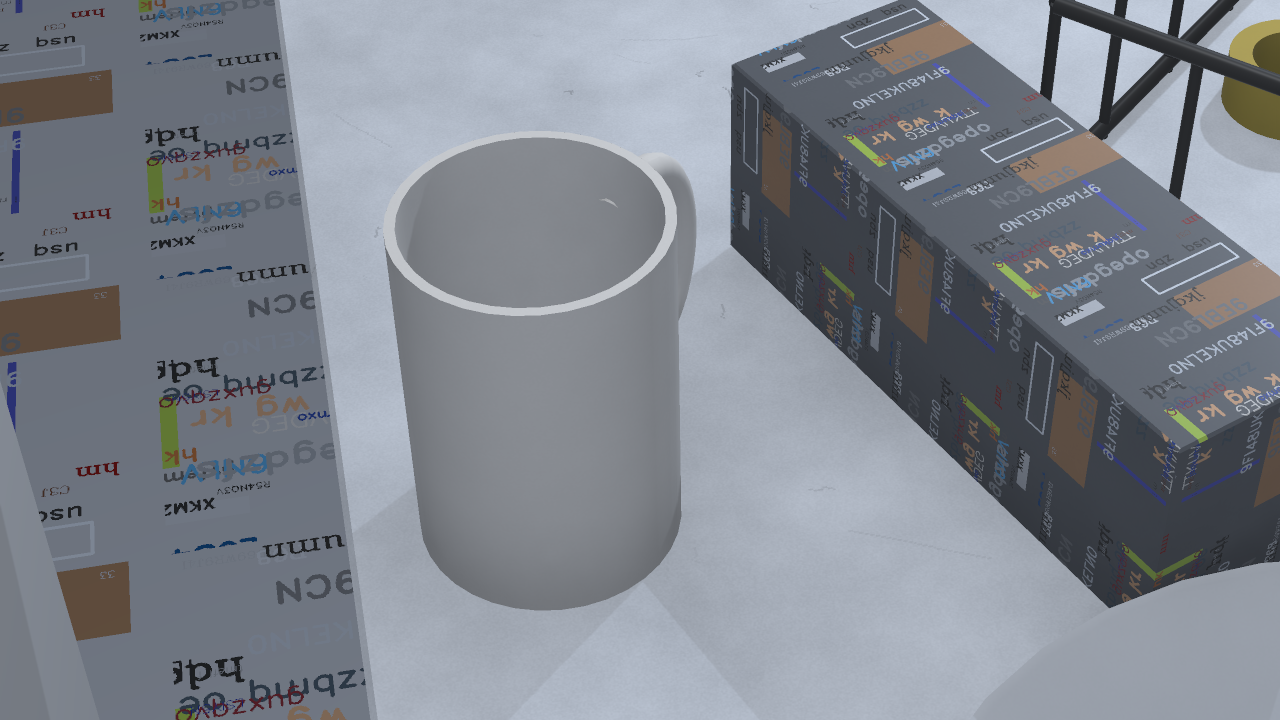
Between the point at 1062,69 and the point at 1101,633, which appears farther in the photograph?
the point at 1062,69

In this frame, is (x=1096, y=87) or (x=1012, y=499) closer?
(x=1012, y=499)

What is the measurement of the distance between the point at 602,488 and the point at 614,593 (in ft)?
0.143

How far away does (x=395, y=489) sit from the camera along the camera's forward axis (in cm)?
66.4

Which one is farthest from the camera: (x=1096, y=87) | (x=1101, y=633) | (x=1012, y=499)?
(x=1096, y=87)

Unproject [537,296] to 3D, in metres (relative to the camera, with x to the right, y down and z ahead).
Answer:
(-0.030, -0.018, 0.646)

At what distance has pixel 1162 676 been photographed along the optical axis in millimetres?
584

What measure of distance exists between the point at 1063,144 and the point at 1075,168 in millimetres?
12

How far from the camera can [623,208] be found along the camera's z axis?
0.613 meters

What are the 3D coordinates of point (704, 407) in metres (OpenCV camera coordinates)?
(0.020, 0.015, 0.687)

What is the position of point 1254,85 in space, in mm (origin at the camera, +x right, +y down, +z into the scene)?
(183, -82, 669)

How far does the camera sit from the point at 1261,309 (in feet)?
1.981

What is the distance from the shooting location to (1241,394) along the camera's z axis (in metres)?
0.579

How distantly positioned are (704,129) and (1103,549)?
0.807ft

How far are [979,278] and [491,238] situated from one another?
5.35 inches

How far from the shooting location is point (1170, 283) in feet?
2.009

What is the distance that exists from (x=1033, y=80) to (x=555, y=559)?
30.0 centimetres

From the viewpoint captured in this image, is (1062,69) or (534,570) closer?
(534,570)

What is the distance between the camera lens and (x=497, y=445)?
23.06 inches

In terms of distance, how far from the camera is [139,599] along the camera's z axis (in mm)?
1633

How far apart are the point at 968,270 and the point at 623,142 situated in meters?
0.200

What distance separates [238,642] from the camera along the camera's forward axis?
5.250 ft

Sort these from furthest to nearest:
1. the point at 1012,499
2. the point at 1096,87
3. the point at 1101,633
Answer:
the point at 1096,87 → the point at 1012,499 → the point at 1101,633
